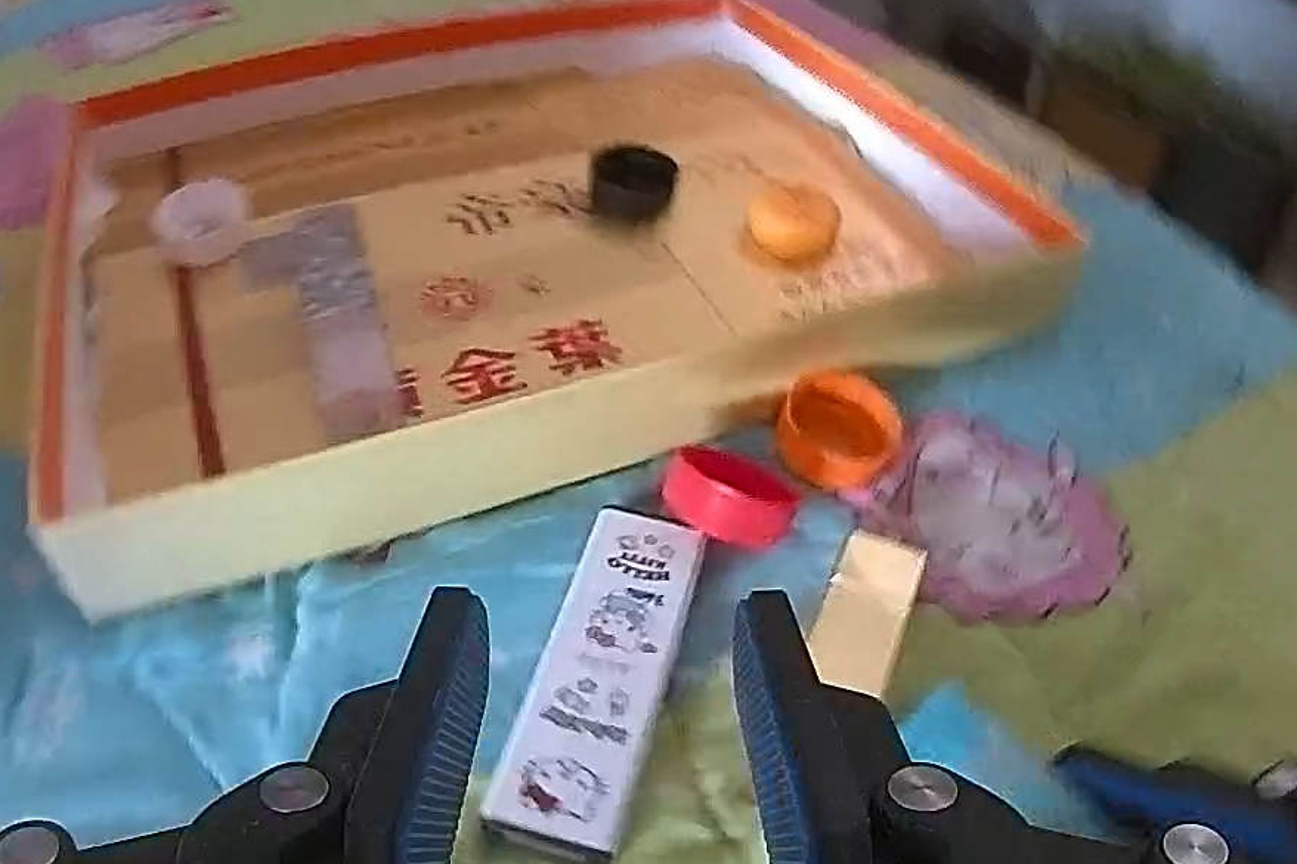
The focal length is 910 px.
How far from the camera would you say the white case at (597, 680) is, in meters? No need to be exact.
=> 0.17 meters
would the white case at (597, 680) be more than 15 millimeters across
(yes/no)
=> Yes
